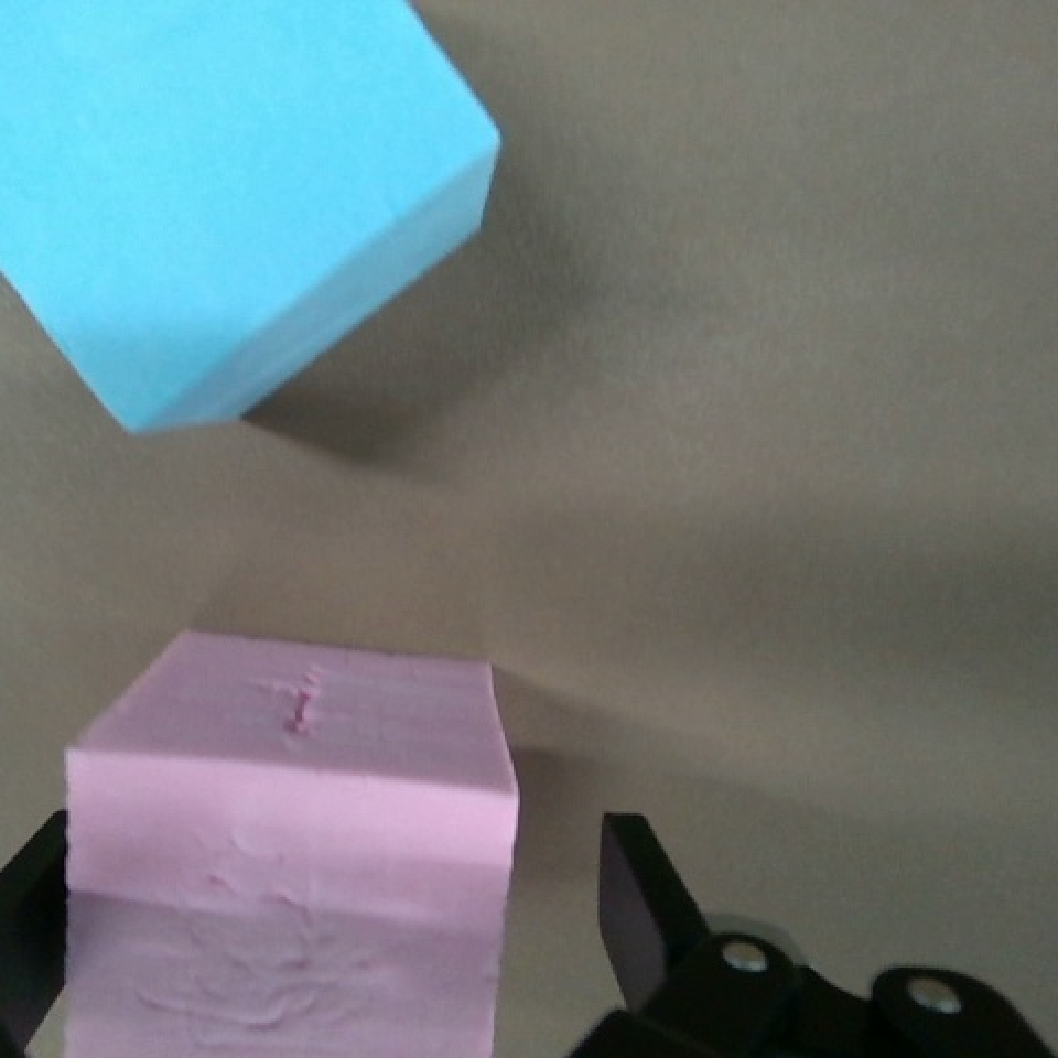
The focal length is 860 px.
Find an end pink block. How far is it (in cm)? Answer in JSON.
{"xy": [292, 814], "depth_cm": 11.3}
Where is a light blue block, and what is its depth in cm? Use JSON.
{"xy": [203, 181], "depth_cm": 9.9}
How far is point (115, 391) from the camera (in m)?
0.11
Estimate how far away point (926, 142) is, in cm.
15.1
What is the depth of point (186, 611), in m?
0.17
